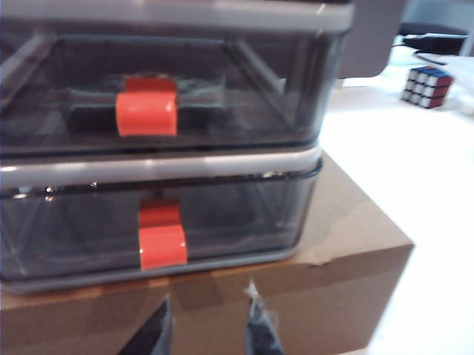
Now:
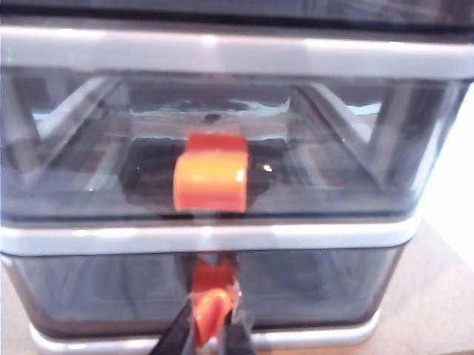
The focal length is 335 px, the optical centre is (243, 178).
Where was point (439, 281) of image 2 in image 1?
[351, 215]
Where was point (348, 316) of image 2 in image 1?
[276, 241]
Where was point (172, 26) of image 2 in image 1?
out of view
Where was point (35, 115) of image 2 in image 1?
out of view
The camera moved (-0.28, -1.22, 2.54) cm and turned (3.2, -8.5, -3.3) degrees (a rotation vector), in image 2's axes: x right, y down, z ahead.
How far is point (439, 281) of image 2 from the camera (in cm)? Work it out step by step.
Match in image 1: (351, 215)
Lens distortion: small
Corrected for the turn = (351, 215) rotated by (-3.2, 8.5, 3.3) degrees = (407, 245)
Disparity in y = 245 - 281 = -36 px
Pixels from centre = 245 - 178 = 67 px
Depth = (focal length · move down - pixels from centre · move ahead) / disparity = (335 · (-1.22) - 67 · 2.54) / (-36) = (-408.7 - 170.18) / (-36) = -578.88 / (-36) = 16.1 cm
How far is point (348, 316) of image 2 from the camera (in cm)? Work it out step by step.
Match in image 1: (276, 241)
Lens distortion: small
Corrected for the turn = (276, 241) rotated by (-3.2, 8.5, 3.3) degrees = (324, 266)
Disparity in y = 266 - 316 = -50 px
Pixels from centre = 266 - 178 = 88 px
Depth = (focal length · move down - pixels from centre · move ahead) / disparity = (335 · (-1.22) - 88 · 2.54) / (-50) = (-408.7 - 223.52) / (-50) = -632.22 / (-50) = 12.6 cm
